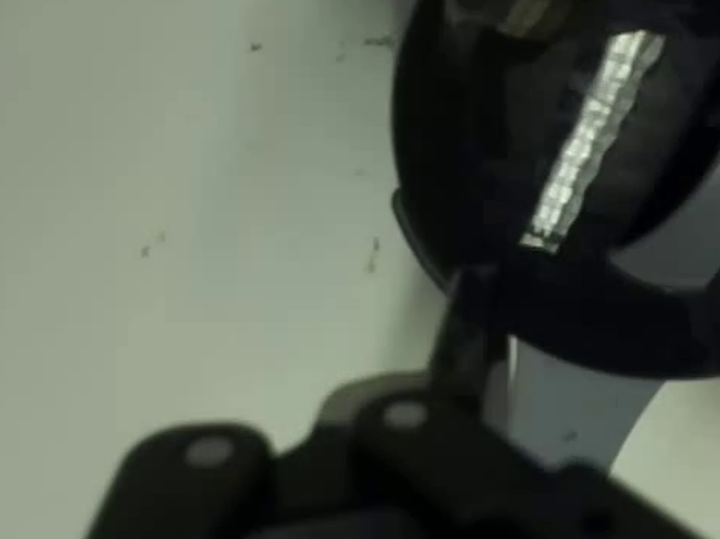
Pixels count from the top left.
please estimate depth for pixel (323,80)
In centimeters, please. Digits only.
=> 26.6
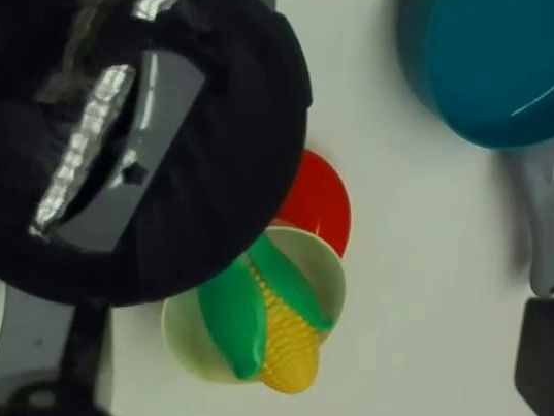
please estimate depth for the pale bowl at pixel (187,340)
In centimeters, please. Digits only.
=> 31.7
